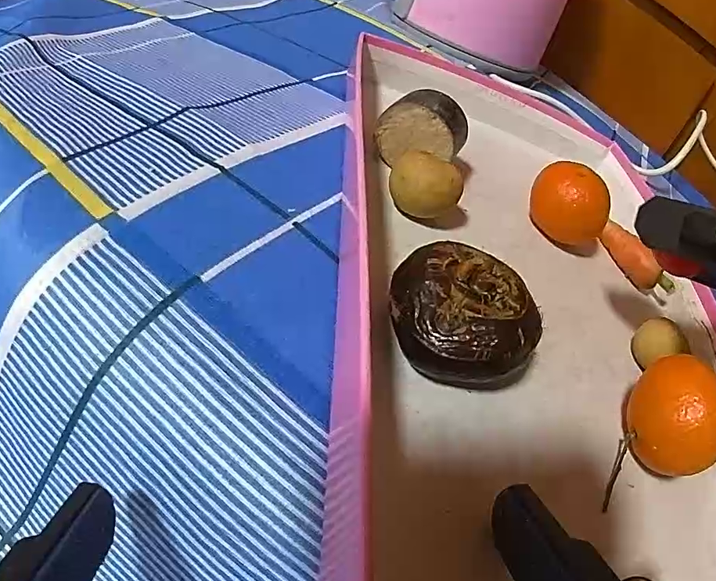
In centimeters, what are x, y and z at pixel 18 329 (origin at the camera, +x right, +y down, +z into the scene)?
(-10.4, 0.9, 12.1)

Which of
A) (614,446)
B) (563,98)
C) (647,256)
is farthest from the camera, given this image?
(563,98)

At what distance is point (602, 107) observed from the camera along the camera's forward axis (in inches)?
19.58

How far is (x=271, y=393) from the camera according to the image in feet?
0.396

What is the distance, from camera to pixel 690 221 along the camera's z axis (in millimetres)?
131

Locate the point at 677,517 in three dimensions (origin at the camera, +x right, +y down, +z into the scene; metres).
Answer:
(0.123, 0.078, 0.136)

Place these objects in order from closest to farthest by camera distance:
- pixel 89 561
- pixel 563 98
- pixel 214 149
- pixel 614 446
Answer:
pixel 89 561 → pixel 614 446 → pixel 214 149 → pixel 563 98

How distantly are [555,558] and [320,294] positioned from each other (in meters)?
0.099

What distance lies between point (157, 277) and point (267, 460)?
0.061m

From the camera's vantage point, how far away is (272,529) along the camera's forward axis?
0.108 meters

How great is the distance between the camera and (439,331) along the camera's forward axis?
0.127 metres

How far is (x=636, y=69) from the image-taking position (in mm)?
451

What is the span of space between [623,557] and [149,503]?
14.4 cm

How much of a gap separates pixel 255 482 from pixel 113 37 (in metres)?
0.280

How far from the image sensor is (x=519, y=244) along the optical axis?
204mm

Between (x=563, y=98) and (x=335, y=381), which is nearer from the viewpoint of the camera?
(x=335, y=381)

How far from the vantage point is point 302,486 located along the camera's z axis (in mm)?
112

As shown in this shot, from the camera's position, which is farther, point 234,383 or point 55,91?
point 55,91

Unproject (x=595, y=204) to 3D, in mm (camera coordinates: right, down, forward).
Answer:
(109, -42, 200)

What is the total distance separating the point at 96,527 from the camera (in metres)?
0.084

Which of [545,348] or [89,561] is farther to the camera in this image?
[545,348]

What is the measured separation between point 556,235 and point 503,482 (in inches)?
5.08

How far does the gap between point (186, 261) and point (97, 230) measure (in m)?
0.033
